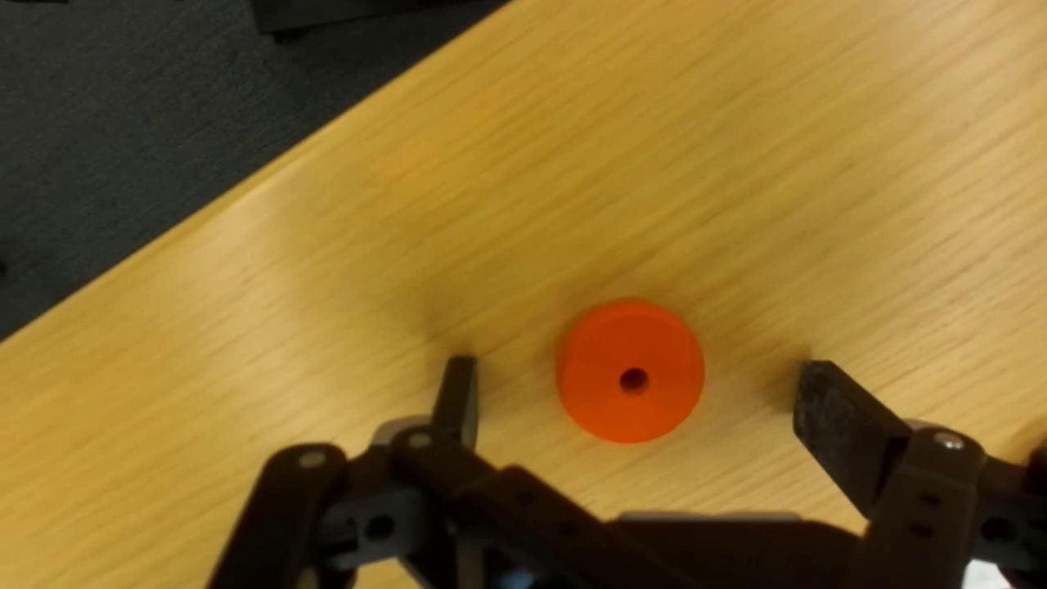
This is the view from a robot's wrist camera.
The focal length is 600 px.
The breadth of the round orange block is about 3.7 centimeters.
In camera coordinates, the round orange block has a depth of 14.9 centimeters.
